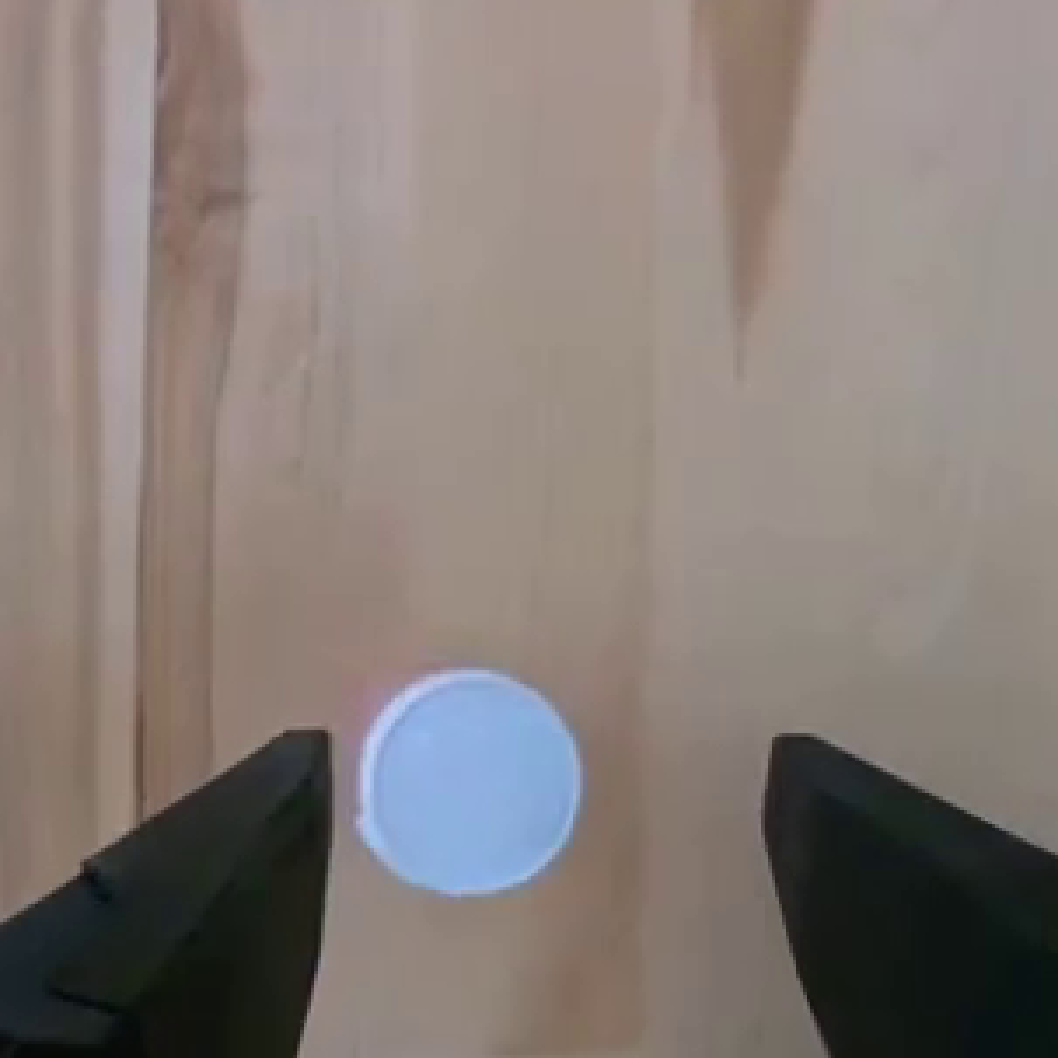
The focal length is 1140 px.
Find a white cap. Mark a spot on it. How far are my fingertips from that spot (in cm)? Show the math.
Where the fingertips would meet: at (573, 791), depth ≈ 11.0 cm
White cap: at (473, 773), depth ≈ 13.5 cm
Ahead = object depth - fingertip depth = 13.5 - 11.0 = 2.5 cm
Right of the fingertips ≈ -1.0 cm
Down from the fingertips ≈ 0.2 cm
Straight-line distance = sqrt(ahead^2 + right^2 + down^2) = sqrt(2.5^2 + (-1.0)^2 + 0.2^2) = 2.7 cm
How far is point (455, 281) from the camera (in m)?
0.197
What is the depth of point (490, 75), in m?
0.199
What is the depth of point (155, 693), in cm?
18.7
